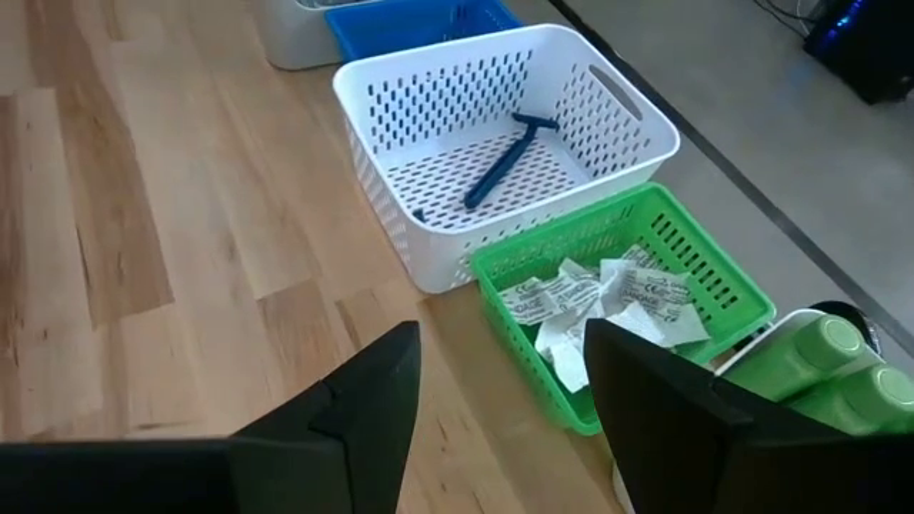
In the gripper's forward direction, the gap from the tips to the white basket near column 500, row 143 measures 30.7 centimeters.
